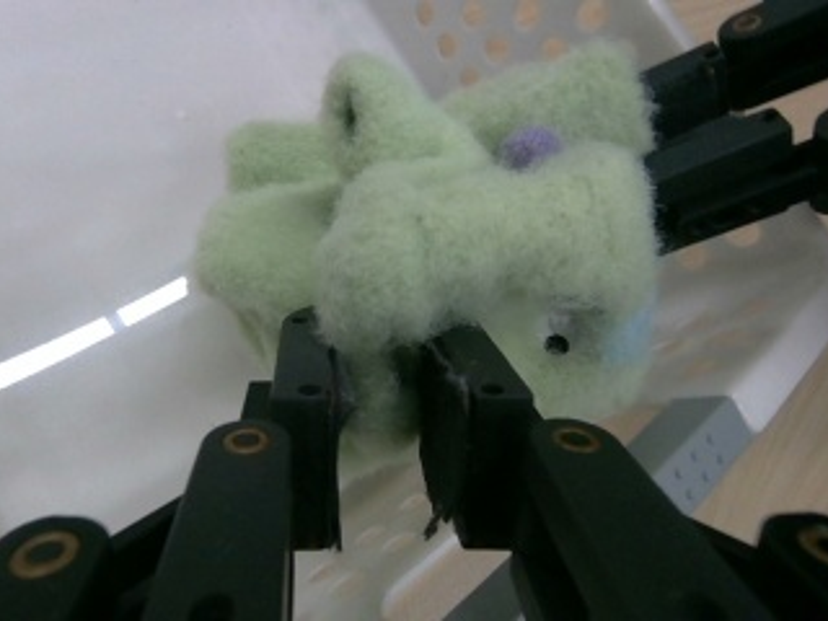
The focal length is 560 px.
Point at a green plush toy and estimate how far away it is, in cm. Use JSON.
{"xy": [420, 216], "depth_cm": 8.1}
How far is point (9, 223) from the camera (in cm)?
15.7
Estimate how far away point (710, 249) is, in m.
0.163
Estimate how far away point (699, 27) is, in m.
0.299
